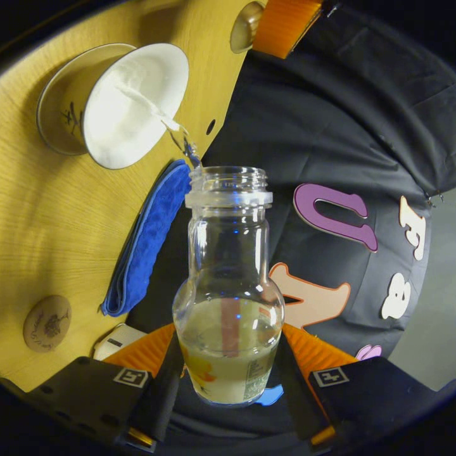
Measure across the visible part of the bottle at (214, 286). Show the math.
Actual size ~ 5.2 cm
Edge pixels: (180, 286), (277, 286)
Apparent size = 277 - 180 = 97 px
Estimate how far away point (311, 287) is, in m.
0.569
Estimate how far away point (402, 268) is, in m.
0.694
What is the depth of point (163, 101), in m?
0.114
